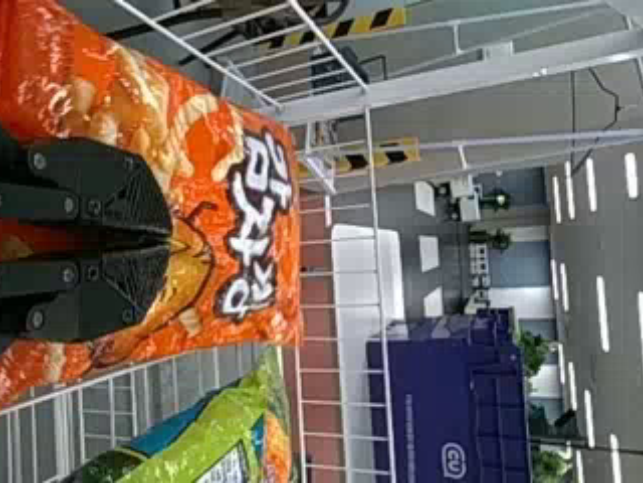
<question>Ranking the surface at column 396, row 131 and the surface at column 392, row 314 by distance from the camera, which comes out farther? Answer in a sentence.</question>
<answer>Of the surface at column 396, row 131 and the surface at column 392, row 314, the one sitting further away is the surface at column 396, row 131.</answer>
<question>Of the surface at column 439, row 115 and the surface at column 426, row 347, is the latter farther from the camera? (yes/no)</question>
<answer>no</answer>
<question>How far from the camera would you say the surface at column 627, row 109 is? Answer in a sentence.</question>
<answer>Measured from the camera, the surface at column 627, row 109 is 1.65 m away.</answer>
